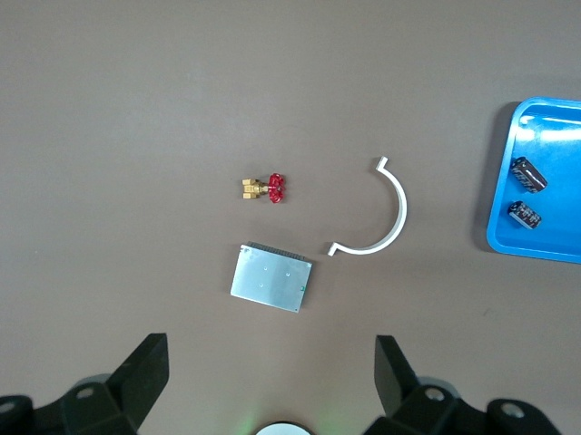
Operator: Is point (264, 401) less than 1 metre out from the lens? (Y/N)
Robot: Y
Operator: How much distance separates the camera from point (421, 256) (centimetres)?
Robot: ~64.8 centimetres
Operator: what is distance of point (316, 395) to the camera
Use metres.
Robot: ~0.707 metres
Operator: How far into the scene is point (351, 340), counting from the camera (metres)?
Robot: ~0.683 metres
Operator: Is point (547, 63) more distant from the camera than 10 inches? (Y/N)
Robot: Y
